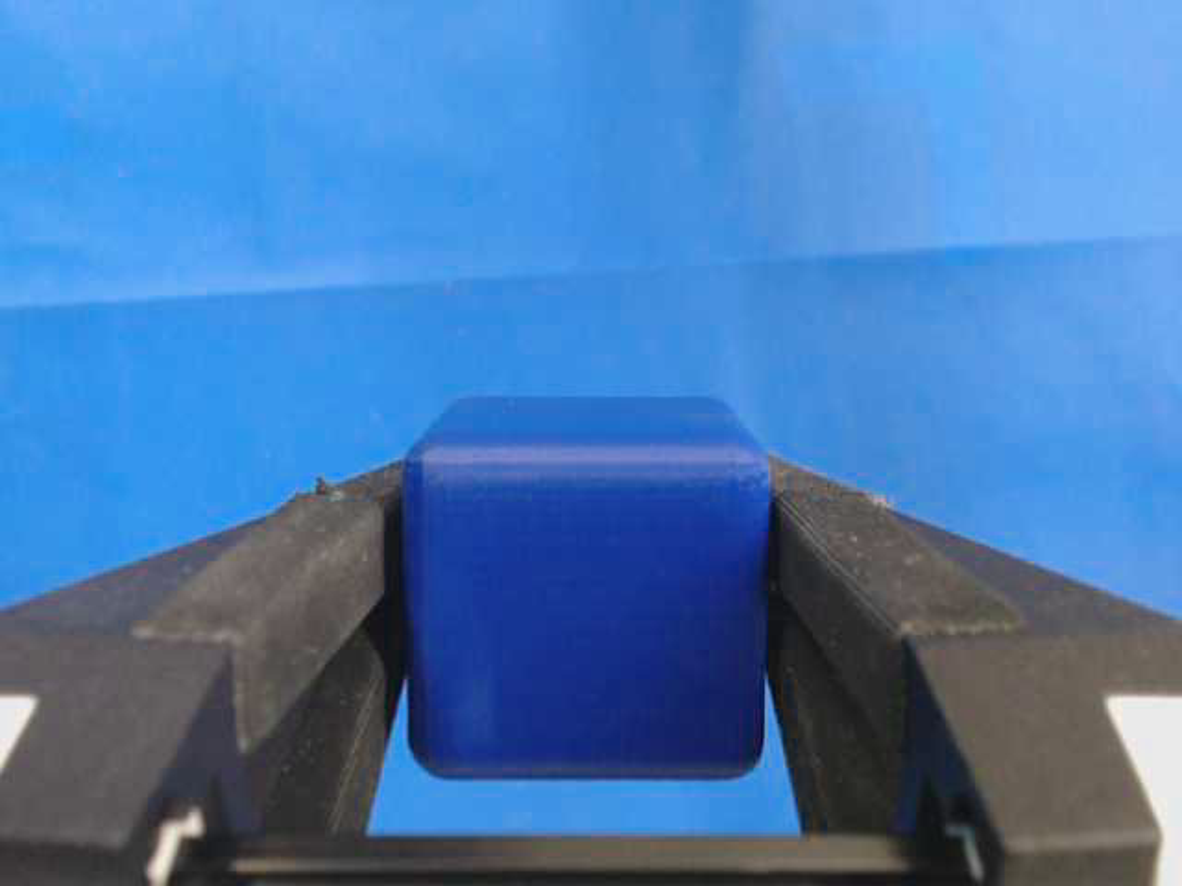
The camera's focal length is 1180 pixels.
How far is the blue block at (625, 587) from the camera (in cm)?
13.4
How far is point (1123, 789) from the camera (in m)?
0.09
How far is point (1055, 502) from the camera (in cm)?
37.1
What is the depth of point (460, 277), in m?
0.36
